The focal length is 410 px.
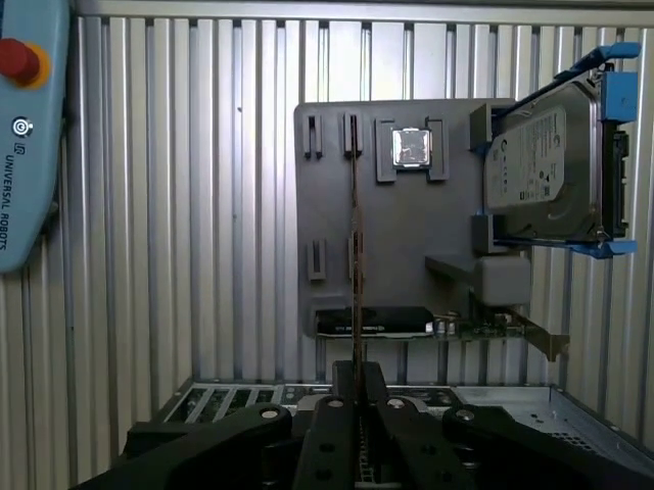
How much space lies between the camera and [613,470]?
0.078 m

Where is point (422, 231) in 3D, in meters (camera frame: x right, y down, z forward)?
(0.086, -0.016, 0.368)

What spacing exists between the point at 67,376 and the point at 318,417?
0.380 meters

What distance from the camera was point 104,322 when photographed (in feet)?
1.234

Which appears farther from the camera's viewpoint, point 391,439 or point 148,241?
point 148,241

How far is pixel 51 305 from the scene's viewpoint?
37.5cm

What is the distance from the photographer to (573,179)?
24.2cm

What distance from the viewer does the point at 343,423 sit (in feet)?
0.323

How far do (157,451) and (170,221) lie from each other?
314 millimetres

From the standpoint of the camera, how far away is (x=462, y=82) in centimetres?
36.7

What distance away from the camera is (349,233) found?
0.368 metres

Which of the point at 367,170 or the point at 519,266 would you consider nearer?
the point at 519,266

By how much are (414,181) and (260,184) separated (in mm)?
140

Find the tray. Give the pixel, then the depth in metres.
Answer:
(410, 235), 0.368 metres

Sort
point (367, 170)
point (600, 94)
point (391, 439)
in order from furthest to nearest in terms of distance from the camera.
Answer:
point (367, 170), point (600, 94), point (391, 439)

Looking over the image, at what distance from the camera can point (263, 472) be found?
100 millimetres

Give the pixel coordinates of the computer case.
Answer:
(510, 409)

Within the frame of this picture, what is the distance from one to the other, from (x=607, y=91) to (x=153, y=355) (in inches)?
15.80

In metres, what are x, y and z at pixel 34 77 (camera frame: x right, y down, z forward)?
(-0.237, -0.139, 0.322)

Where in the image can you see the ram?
[355,235]

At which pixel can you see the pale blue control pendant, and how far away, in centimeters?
(26,133), 32.6 centimeters
